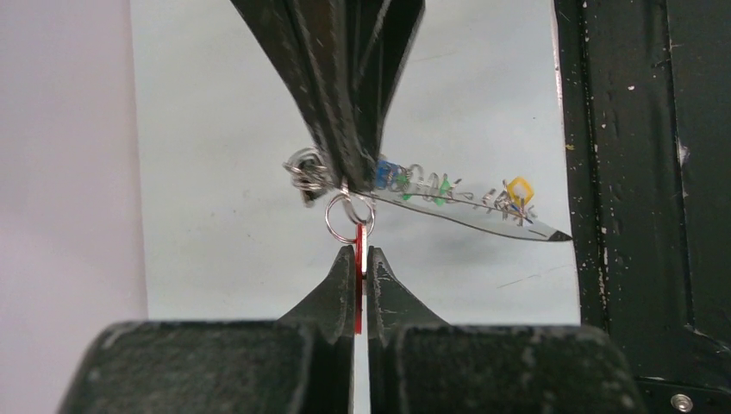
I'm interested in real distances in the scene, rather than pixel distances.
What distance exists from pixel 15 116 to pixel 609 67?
779mm

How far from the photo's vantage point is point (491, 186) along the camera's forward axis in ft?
1.285

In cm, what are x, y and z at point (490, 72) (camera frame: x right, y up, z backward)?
(13.0, 14.3, -39.1)

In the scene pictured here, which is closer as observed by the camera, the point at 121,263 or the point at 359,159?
the point at 359,159

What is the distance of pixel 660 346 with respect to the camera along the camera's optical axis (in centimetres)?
32.0

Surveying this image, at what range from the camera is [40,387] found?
553 mm

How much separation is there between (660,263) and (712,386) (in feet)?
0.343

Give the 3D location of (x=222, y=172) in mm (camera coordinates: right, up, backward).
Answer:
(-230, 56, -586)

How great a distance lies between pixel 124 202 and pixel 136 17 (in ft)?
1.140

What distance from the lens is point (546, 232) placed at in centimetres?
36.7

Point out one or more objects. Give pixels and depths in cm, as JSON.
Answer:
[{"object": "table", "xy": [215, 103], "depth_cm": 59.1}]

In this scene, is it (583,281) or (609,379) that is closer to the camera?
(609,379)

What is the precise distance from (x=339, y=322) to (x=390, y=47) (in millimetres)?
97

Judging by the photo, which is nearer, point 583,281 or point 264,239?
point 583,281

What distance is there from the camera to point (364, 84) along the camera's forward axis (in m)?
0.122

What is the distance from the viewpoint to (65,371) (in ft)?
1.899

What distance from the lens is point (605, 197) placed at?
341 millimetres

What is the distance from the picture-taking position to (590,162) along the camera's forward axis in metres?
0.350
